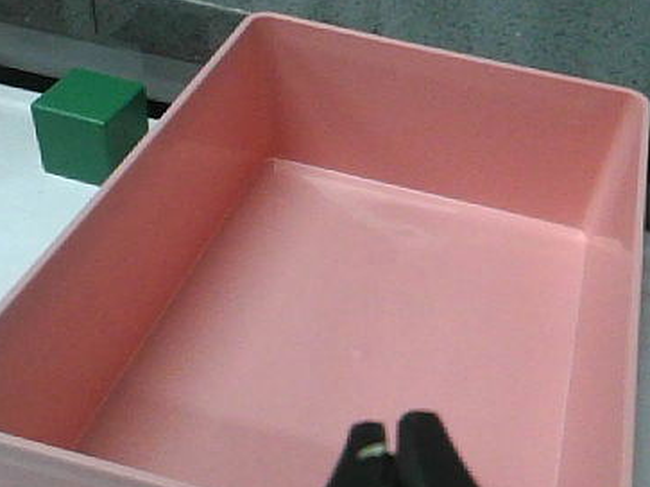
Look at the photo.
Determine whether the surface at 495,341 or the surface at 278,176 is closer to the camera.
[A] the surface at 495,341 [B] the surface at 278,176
A

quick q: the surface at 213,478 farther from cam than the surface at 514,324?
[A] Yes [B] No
B

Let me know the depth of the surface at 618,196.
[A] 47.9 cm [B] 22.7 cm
A

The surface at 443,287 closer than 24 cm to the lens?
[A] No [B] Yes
A

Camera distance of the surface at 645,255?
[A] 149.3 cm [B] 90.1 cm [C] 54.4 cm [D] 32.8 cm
C

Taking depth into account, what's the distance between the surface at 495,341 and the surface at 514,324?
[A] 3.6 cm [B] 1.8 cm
B

